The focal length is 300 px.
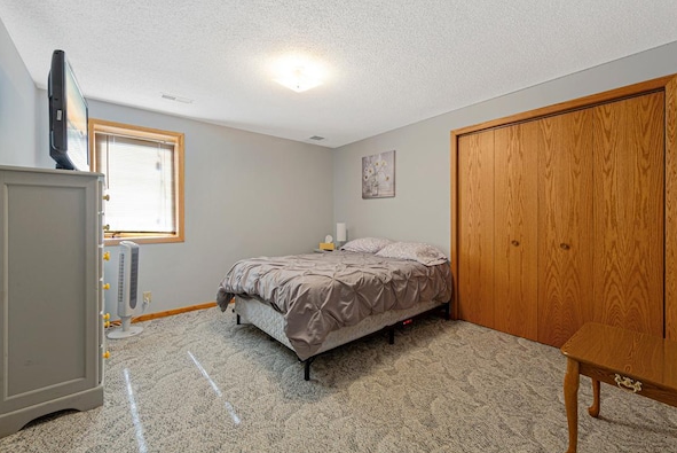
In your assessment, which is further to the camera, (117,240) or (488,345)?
(117,240)

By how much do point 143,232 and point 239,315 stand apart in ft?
5.08

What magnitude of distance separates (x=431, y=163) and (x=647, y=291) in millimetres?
2217

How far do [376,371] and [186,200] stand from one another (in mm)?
2931

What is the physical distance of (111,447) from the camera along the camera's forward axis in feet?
5.02

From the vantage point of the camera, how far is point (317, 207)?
4924mm

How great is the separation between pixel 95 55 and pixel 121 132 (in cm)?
124

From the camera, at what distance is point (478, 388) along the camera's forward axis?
2.01 meters

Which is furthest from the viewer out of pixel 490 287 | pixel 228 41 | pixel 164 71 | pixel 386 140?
pixel 386 140

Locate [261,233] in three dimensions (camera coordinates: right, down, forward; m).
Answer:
(-1.10, 0.10, 4.31)

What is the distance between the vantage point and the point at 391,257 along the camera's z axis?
11.4ft

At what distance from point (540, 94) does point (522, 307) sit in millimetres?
1987

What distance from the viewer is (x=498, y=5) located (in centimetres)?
169

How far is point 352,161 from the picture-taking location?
187 inches

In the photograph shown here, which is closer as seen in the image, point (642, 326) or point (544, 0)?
point (544, 0)

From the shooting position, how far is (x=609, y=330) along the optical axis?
5.31 feet

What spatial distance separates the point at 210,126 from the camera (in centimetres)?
383

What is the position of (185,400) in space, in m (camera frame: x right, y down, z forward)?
(-0.97, 1.10, 1.92)

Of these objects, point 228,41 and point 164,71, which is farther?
point 164,71

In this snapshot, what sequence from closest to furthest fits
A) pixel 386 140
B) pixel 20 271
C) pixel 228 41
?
pixel 20 271
pixel 228 41
pixel 386 140

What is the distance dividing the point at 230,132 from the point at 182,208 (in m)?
1.18

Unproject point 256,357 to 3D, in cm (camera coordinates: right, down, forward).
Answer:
(-68, 108, 249)

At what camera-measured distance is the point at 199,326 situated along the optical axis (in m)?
3.20
